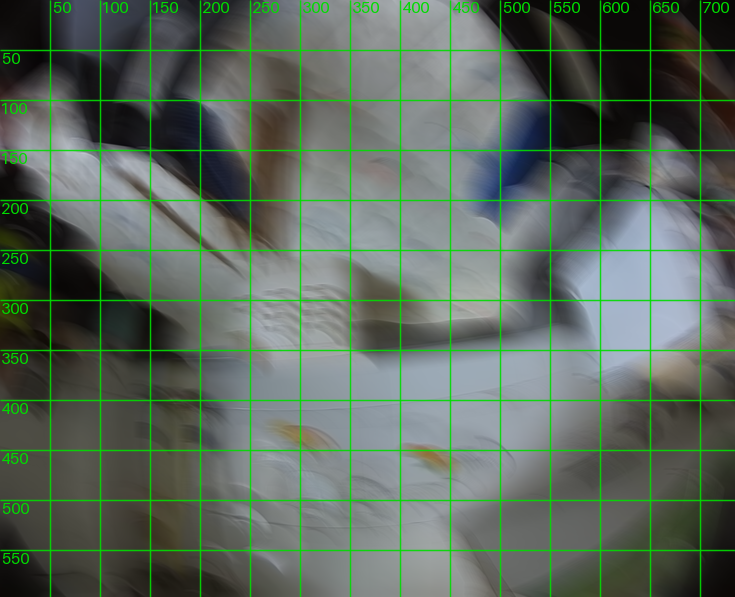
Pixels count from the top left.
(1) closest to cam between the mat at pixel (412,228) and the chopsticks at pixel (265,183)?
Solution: That's the chopsticks.
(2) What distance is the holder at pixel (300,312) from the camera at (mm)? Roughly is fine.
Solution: I'd say 406 millimeters.
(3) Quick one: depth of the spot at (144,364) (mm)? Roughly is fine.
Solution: Looks like 585 millimeters.
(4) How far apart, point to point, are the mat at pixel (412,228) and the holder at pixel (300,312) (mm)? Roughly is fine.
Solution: ~199 millimeters
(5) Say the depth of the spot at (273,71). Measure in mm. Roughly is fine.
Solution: Around 166 millimeters.
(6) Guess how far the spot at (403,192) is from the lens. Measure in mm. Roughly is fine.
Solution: Estimated at 308 millimeters.
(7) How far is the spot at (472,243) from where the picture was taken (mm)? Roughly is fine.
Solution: It's 403 millimeters away.
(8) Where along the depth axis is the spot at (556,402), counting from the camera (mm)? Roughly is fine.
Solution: I'd say 461 millimeters.
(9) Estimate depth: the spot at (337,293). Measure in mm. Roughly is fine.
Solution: Approximately 414 millimeters.
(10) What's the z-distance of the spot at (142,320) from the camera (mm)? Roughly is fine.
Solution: Somewhere near 605 millimeters.
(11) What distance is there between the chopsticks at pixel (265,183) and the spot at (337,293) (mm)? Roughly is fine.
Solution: Approximately 194 millimeters.
